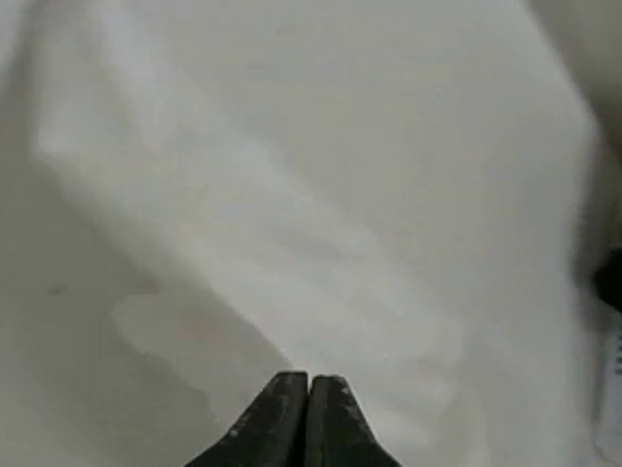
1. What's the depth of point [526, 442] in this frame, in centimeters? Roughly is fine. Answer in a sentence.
Measured from the camera, point [526, 442] is 59 centimeters away.
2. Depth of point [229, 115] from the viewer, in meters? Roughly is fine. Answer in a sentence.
Looking through the camera, point [229, 115] is about 0.36 meters away.
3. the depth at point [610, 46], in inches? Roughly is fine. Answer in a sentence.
Point [610, 46] sits 28 inches from the camera.
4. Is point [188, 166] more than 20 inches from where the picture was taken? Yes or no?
no
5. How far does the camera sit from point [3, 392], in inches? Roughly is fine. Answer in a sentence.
Point [3, 392] is at a depth of 10 inches.
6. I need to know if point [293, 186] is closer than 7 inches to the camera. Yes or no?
no
